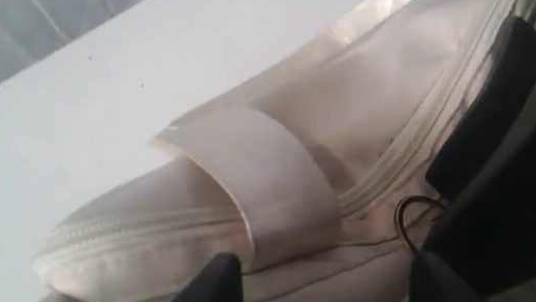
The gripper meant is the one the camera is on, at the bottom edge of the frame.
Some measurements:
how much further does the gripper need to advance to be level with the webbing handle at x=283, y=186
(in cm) approx. 3.7 cm
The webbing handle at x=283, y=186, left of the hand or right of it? left
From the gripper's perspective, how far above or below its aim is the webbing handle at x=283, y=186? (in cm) up 1.0 cm
